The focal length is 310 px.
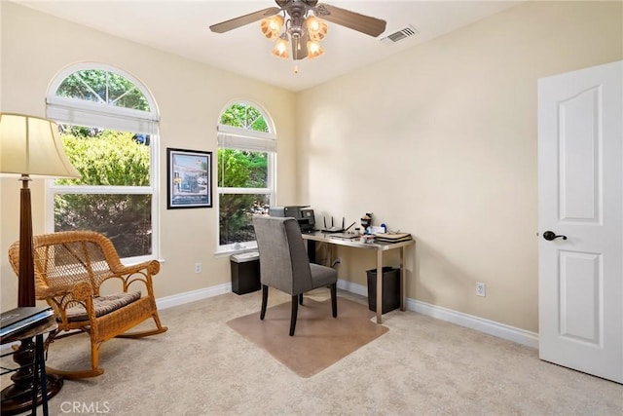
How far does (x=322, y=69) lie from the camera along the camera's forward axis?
3660 millimetres

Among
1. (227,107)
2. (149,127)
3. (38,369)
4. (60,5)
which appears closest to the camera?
(38,369)

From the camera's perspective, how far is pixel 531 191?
7.89 ft

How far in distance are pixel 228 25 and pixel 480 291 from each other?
113 inches

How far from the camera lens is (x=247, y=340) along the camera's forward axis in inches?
99.0

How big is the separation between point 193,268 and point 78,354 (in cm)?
133

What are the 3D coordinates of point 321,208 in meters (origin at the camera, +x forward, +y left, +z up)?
(4.17, -0.14, 0.00)

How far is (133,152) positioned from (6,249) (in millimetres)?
1289

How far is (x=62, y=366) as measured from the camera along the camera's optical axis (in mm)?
2109

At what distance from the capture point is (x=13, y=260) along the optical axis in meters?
2.12

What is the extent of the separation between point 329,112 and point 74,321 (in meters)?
3.35

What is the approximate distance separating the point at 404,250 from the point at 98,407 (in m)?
2.71

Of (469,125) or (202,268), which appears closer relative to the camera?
(469,125)

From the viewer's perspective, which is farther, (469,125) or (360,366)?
(469,125)

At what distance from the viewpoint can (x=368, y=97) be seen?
11.6ft

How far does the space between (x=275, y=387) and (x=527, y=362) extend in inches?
69.6

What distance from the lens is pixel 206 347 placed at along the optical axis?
7.89 ft

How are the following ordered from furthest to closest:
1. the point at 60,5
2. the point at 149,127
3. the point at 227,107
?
1. the point at 227,107
2. the point at 149,127
3. the point at 60,5

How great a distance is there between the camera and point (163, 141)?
3209 millimetres

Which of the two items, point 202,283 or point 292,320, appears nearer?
point 292,320

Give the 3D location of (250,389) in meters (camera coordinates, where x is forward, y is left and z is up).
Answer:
(1.89, 0.38, -1.12)

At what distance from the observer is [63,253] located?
243cm

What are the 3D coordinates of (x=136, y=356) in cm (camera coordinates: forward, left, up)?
(225, 129, -109)
